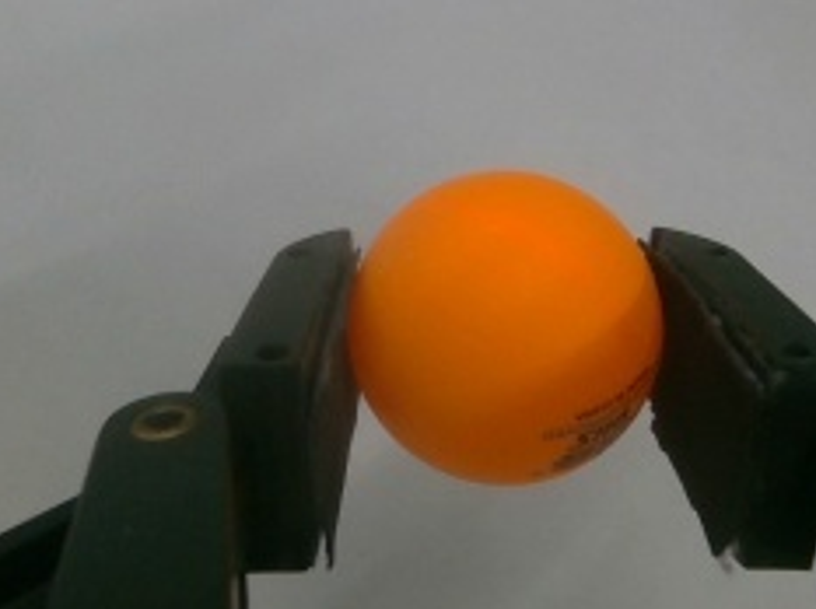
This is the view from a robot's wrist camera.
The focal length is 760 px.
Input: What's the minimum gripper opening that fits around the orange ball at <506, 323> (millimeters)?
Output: 35 millimeters
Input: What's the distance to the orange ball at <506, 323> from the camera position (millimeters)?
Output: 75 millimeters
